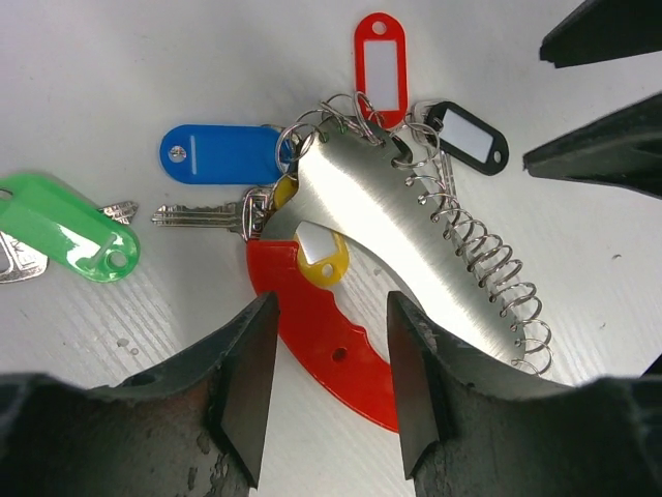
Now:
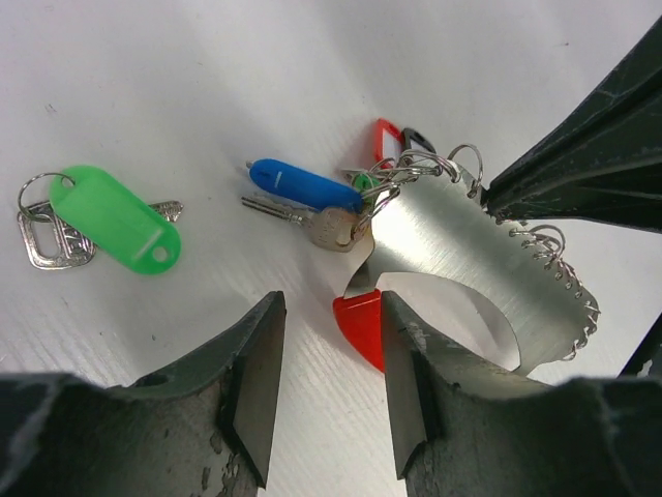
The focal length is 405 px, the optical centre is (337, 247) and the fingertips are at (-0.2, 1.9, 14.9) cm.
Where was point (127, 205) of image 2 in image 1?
[73, 212]
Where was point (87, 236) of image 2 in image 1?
[35, 247]
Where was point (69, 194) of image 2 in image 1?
[9, 206]
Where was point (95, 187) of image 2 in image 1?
[36, 197]
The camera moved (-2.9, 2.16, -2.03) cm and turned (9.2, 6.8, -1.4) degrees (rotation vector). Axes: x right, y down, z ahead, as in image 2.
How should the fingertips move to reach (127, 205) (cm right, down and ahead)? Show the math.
Match in image 1: (73, 212)
Lens distortion: small
Without the rotation = (73, 212) rotated by (-9.2, -6.8, 1.4) degrees = (-1, 269)
Shift in x = -1 - 127 = -128 px
Pixels from centre = -1 - 337 = -338 px
Depth = (focal length * move right - pixels from centre * move ahead) / shift = (405 * (-2.9) - (-338) * (-2.03)) / (-128) = (-1174.5 - 686.14) / (-128) = -1860.64 / (-128) = 14.5 cm
Right of the camera = (x - centre x) * depth / focal length = (127 - 337) * 14.5 / 405 = -7.5 cm
Down from the camera = (y - centre y) * depth / focal length = (205 - 247) * 14.5 / 405 = -1.5 cm
Offset = (right, down, depth) - fingertips = (-7.5, -1.5, 14.5) - (-0.2, 1.9, 14.9) = (-7.3, -3.4, -0.4) cm
Would closing now pinch that exact spot? no
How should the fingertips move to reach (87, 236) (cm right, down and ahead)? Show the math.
Match in image 1: (35, 247)
Lens distortion: small
Without the rotation = (35, 247) rotated by (-9.2, -6.8, 1.4) degrees = (-53, 307)
Shift in x = -53 - 87 = -140 px
Pixels from centre = -53 - 337 = -390 px
Depth = (focal length * move right - pixels from centre * move ahead) / shift = (405 * (-2.9) - (-390) * (-2.03)) / (-140) = (-1174.5 - 791.7) / (-140) = -1966.2 / (-140) = 14.0 cm
Right of the camera = (x - centre x) * depth / focal length = (87 - 337) * 14.0 / 405 = -8.6 cm
Down from the camera = (y - centre y) * depth / focal length = (236 - 247) * 14.0 / 405 = -0.4 cm
Offset = (right, down, depth) - fingertips = (-8.6, -0.4, 14.0) - (-0.2, 1.9, 14.9) = (-8.4, -2.3, -0.9) cm
Would closing now pinch that exact spot? no
